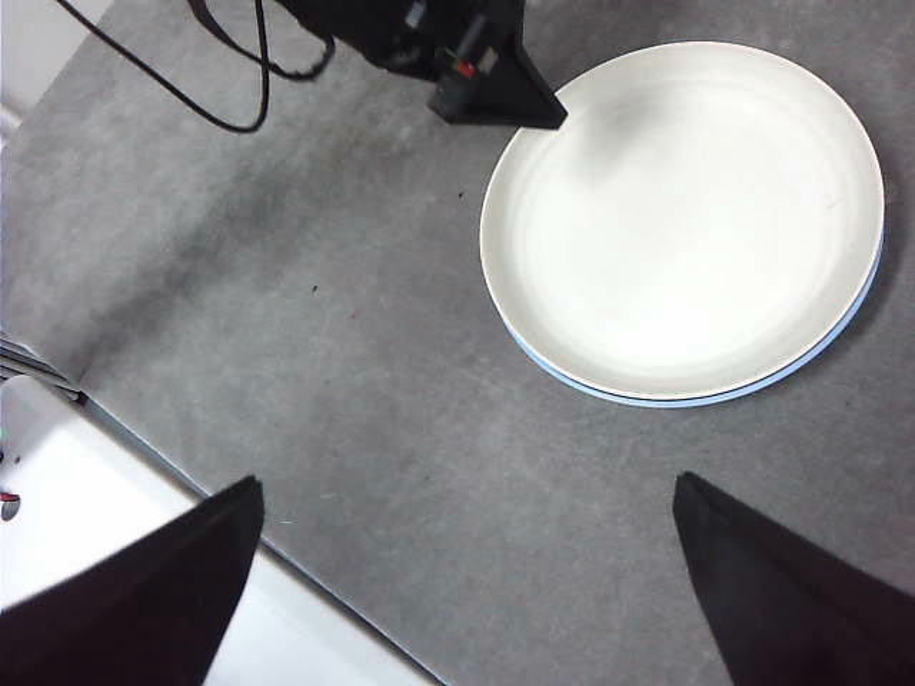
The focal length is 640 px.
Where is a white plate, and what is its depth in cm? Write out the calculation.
Pixel: (681, 242)
Edges: (482, 223), (881, 223)
Size in pixels = 881 - 482 = 399 px
True size ≈ 20.9 cm
Depth = focal length * true size / size in pixels = 640 * 20.9 / 399 = 33.5 cm
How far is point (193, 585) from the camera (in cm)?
9.6
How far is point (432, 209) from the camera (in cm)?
44.1
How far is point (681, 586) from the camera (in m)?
0.302
